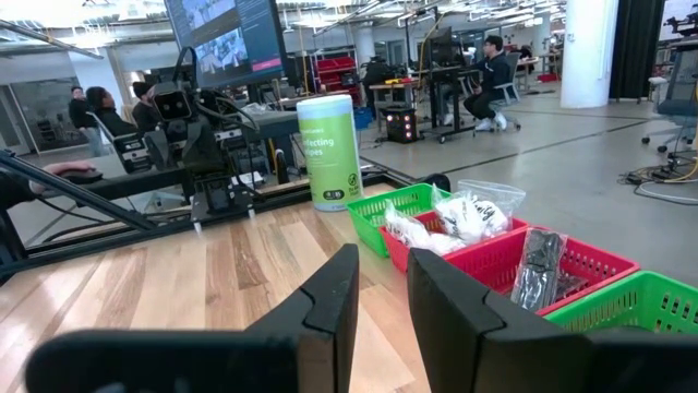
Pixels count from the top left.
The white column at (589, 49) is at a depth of 555.6 centimeters.
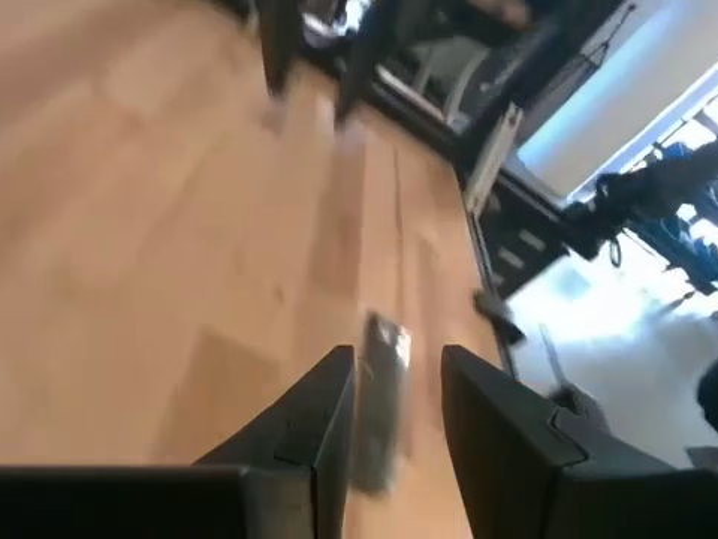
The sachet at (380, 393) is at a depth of 29.0 centimeters.
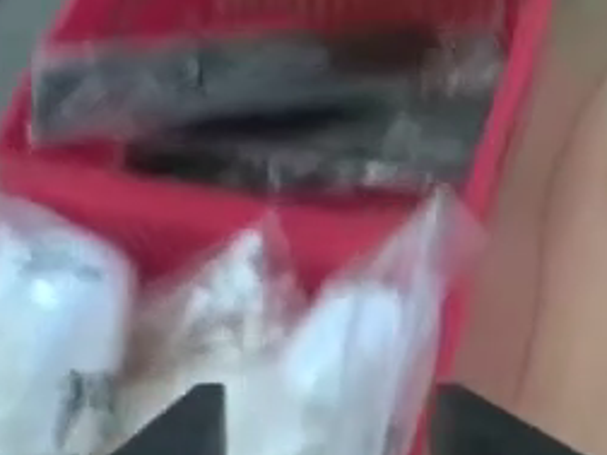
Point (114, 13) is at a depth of 26.6 centimeters.
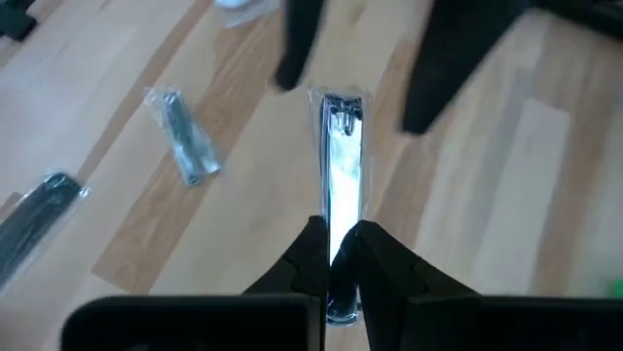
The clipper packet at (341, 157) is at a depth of 11.1 centimeters.
